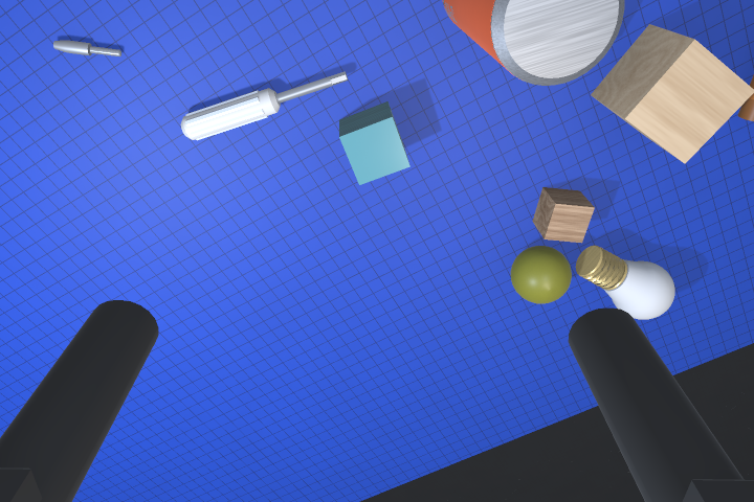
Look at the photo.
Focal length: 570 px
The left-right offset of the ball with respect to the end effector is twelve centimetres to the right.
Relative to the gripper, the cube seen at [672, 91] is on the right.
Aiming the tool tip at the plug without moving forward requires seventeen centimetres to the left and zero centimetres up.
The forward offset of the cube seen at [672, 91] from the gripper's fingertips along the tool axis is twenty-four centimetres.
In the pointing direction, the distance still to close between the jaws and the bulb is twenty-six centimetres.
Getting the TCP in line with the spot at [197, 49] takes ten centimetres to the left and zero centimetres up.
